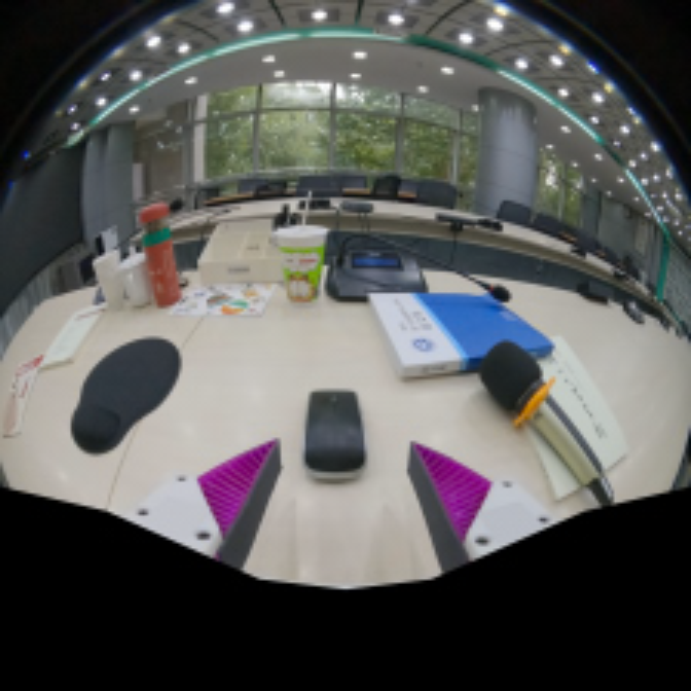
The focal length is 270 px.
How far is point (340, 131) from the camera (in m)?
3.857
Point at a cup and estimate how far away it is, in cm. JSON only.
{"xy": [300, 245], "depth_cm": 41.1}
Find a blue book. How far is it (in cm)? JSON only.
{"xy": [427, 334], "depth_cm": 38.1}
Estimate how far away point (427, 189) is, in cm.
261.8
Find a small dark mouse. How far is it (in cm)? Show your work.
Pixel: (334, 442)
Edges: (306, 436), (362, 436)
Apparent size = 362 - 306 = 56 px
Real size ~ 5.1 cm
Distance from the camera = focal length * real size / apparent size = 270 * 5.1 / 56 = 24.6 cm
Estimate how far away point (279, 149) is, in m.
3.933
